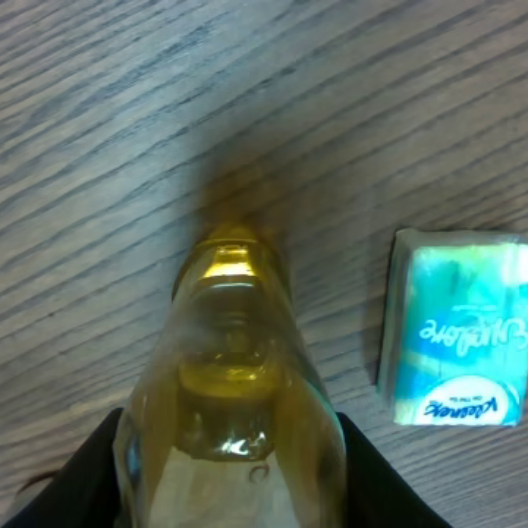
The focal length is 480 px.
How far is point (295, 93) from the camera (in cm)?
17.5
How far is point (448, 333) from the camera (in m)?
0.173
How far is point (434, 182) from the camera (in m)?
0.184
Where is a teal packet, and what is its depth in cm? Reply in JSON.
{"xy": [470, 276], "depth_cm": 16.9}
